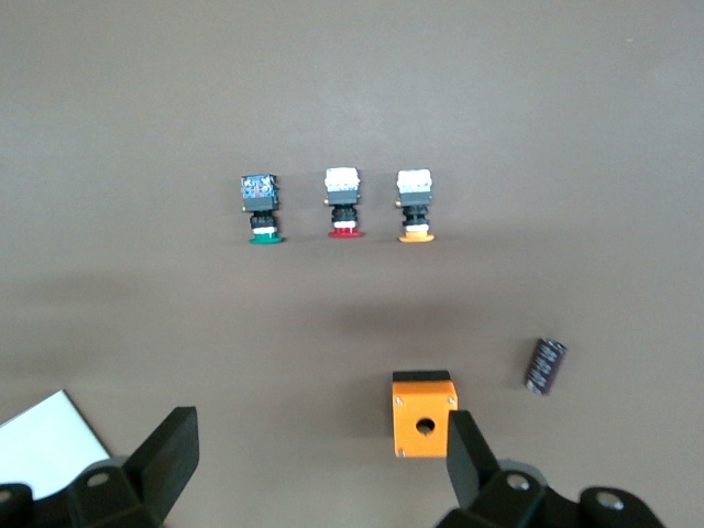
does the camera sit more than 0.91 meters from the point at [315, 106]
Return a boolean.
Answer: false
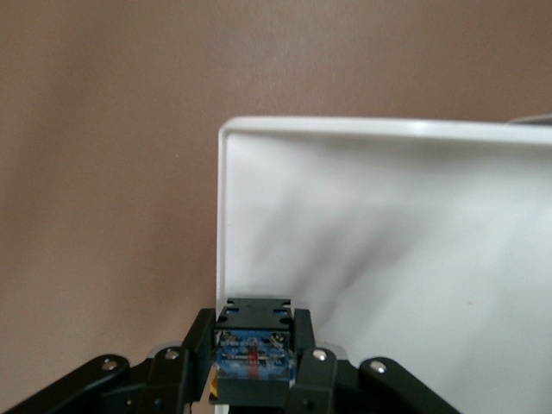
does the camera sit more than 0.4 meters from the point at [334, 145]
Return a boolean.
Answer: false
